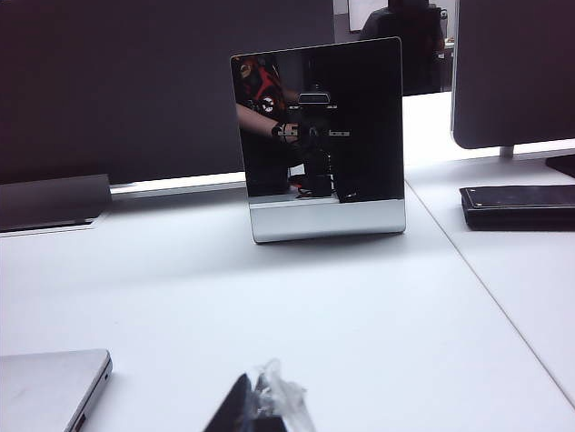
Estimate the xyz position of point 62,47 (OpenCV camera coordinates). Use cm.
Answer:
(-37.4, -27.9, 69.3)

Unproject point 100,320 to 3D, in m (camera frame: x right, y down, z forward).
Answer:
(-0.192, 0.107, 0.430)

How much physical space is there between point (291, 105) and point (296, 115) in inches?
0.53

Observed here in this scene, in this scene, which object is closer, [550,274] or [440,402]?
[440,402]

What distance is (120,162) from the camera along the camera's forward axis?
0.776m

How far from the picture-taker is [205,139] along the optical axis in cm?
76.1

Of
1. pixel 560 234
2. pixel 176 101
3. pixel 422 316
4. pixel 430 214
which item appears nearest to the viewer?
pixel 422 316

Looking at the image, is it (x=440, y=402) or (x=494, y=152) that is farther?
(x=494, y=152)

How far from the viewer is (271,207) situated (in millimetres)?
534

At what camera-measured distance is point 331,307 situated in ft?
1.339

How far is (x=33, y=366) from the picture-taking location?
336 mm

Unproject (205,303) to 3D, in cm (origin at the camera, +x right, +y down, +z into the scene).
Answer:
(-8.6, 9.2, 43.8)

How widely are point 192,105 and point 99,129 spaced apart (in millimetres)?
175

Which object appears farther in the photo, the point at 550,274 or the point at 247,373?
the point at 550,274

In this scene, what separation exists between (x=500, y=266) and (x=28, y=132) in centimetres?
78.5

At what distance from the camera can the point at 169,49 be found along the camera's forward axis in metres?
0.697

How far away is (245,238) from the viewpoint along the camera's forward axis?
0.571 metres

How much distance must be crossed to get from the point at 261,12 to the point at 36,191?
505 millimetres

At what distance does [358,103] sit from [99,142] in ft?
1.658

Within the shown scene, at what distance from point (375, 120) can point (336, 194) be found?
0.101 m

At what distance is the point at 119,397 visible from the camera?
331mm

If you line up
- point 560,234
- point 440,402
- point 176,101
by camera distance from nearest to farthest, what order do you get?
1. point 440,402
2. point 560,234
3. point 176,101

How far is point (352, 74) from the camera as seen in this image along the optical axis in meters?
0.481
